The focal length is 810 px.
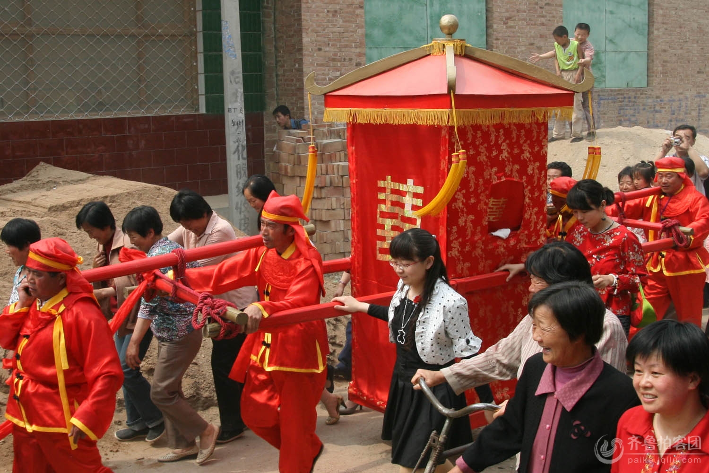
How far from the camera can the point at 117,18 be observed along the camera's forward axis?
10148mm

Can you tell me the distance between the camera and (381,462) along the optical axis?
502 cm

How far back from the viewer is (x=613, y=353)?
2934 millimetres

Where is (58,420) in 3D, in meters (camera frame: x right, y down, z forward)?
(-1.31, 0.81, 3.59)

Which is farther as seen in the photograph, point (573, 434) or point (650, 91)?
point (650, 91)

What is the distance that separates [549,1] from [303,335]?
513 inches

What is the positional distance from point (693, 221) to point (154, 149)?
681cm

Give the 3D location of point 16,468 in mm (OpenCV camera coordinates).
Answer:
(-1585, 1090, 3811)

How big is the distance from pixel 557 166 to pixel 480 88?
80.7 inches

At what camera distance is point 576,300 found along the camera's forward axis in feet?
8.25

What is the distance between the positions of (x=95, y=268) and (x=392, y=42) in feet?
31.9

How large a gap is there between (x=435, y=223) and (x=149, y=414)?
7.39ft

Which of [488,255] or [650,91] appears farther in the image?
[650,91]

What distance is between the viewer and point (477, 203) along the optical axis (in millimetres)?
4938

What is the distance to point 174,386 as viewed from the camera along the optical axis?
16.0ft

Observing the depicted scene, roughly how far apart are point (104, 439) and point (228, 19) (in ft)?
15.5

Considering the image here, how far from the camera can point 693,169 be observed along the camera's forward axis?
7492 millimetres

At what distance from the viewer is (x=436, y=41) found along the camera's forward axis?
487 cm

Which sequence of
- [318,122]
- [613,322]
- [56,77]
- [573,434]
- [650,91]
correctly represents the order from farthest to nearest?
[650,91] > [318,122] > [56,77] > [613,322] > [573,434]

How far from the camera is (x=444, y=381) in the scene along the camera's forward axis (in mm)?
3561

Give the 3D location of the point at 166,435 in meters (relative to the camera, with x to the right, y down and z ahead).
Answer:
(-1.23, 1.30, 5.28)

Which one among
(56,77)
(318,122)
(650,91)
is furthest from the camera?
(650,91)

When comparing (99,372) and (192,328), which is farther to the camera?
(192,328)
